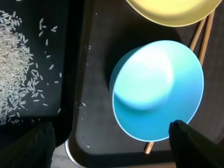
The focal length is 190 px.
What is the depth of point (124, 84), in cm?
24.7
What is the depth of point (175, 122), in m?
0.089
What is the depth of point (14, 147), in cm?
6.7
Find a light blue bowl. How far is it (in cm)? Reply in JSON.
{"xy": [157, 89], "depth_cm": 26.4}
